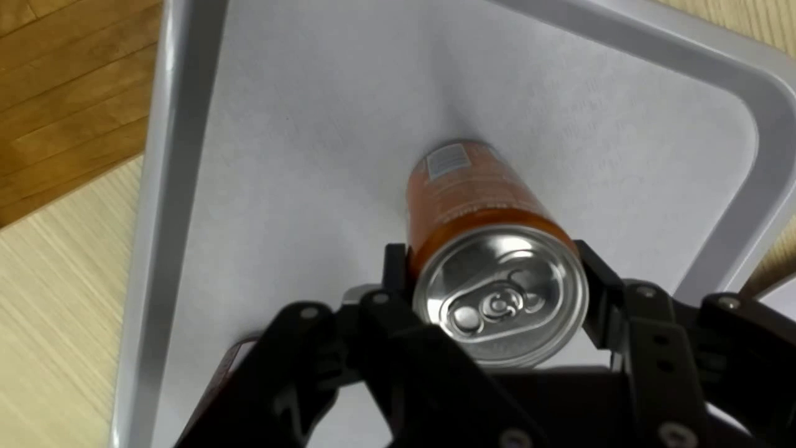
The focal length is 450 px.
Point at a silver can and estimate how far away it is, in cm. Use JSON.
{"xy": [501, 288], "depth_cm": 14.0}
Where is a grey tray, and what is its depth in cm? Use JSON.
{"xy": [629, 101], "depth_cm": 21.7}
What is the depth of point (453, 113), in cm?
21.9
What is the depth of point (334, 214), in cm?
23.8
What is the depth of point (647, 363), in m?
0.086
